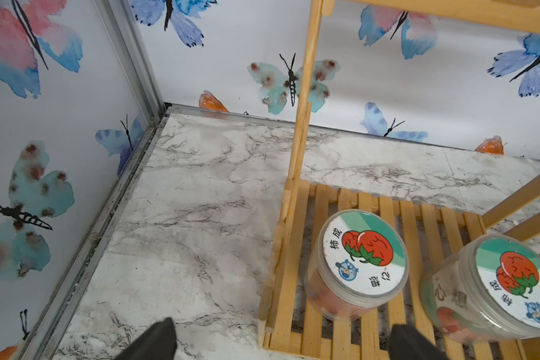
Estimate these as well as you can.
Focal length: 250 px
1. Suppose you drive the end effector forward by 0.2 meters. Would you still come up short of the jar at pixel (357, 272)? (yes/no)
no
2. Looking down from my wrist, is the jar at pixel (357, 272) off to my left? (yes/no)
no
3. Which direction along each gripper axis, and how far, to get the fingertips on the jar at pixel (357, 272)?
right 0.063 meters, then down 0.059 meters, then forward 0.094 meters
